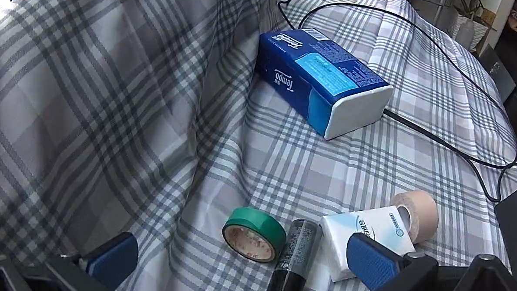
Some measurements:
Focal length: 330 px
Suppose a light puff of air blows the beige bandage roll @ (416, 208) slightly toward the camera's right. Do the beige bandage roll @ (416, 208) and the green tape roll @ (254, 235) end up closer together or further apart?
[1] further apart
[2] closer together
1
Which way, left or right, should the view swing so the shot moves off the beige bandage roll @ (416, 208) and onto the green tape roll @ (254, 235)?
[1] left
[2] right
1
